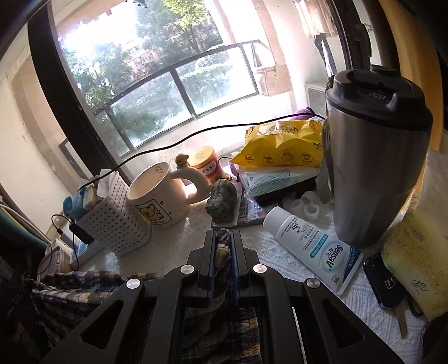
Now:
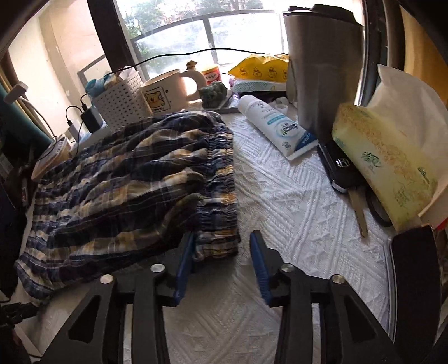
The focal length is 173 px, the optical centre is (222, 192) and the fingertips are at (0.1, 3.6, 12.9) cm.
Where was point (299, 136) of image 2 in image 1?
[345, 260]
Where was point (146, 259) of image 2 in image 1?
out of view
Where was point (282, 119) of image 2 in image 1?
[326, 244]
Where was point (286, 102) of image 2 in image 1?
[315, 200]
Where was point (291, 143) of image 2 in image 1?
[339, 274]
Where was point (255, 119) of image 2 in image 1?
[293, 248]
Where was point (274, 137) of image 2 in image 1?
[320, 271]
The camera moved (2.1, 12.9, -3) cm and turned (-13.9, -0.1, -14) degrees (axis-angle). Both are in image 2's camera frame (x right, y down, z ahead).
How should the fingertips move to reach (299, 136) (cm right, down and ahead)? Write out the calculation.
Same point in image 1: (345, 260)
Lens distortion: too large to triangulate
Estimated depth ≈ 17.9 cm
Right of the camera ≈ 8.9 cm
Down from the camera ≈ -6.5 cm
From the fingertips = (right, down, depth) - fingertips = (8.9, -6.5, 17.9) - (0.1, 3.6, 12.9) = (8.8, -10.1, 5.0) cm
If I closed now, would that point be between the fingertips? no
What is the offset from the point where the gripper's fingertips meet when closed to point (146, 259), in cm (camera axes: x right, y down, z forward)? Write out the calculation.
Same point in image 1: out of view, so can't triangulate
Estimated depth ≈ 13.7 cm
Right of the camera ≈ -6.9 cm
Down from the camera ≈ 6.1 cm
From the fingertips = (right, down, depth) - fingertips = (-6.9, 6.1, 13.7) - (0.1, 3.6, 12.9) = (-7.0, 2.5, 0.8) cm
If I closed now, would that point be between the fingertips? no
